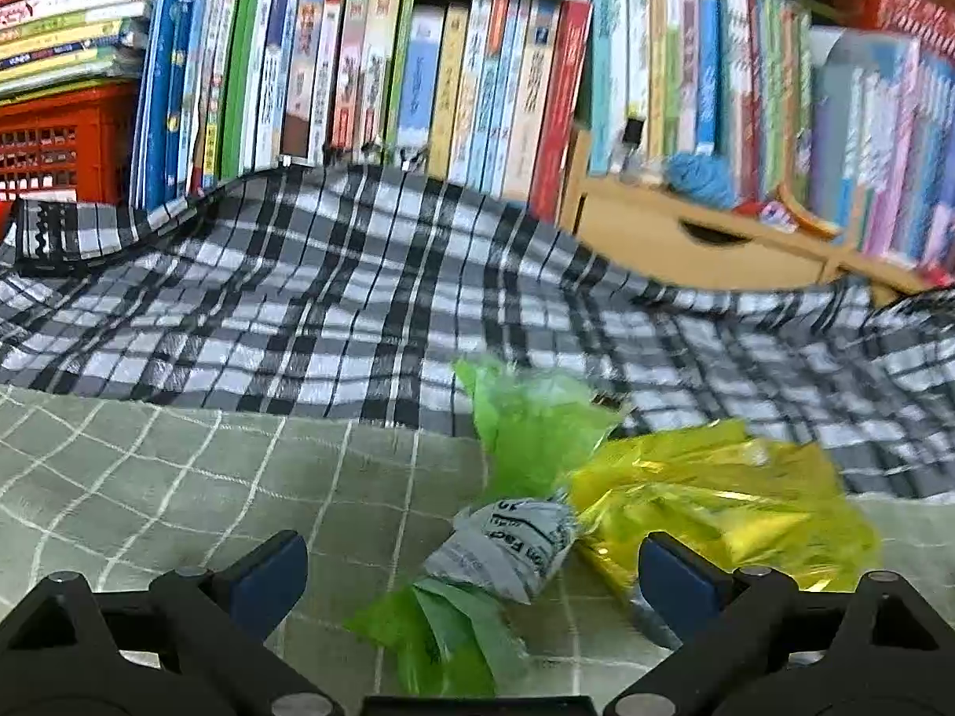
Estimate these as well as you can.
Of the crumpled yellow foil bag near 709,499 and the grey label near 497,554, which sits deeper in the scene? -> crumpled yellow foil bag
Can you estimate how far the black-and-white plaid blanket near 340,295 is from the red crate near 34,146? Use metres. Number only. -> 0.319
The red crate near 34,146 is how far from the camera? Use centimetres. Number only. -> 35.5
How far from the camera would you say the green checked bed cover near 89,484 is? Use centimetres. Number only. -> 19.1
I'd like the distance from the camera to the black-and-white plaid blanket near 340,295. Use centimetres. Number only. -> 37.4
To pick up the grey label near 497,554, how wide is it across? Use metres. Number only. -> 0.035
